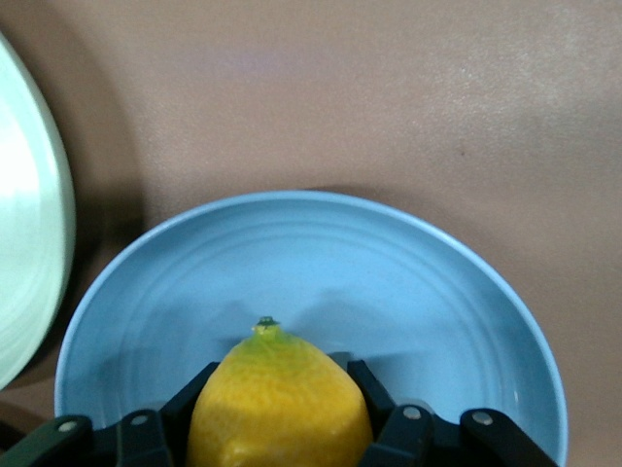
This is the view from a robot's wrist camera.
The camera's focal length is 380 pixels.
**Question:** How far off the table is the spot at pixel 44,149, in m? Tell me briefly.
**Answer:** It's 0.022 m up.

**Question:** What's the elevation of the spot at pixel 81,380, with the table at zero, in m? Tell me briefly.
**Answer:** It's 0.023 m up.

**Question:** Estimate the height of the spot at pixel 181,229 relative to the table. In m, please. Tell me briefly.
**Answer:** Its height is 0.023 m.

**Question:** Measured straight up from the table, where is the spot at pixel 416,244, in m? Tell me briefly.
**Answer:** Its height is 0.019 m.

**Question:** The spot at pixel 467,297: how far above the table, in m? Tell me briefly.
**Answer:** It's 0.017 m up.

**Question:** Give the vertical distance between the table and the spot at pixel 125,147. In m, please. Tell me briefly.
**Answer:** It's 0.000 m up.

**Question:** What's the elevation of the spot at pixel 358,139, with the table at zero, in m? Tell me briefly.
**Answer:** It's 0.000 m up.

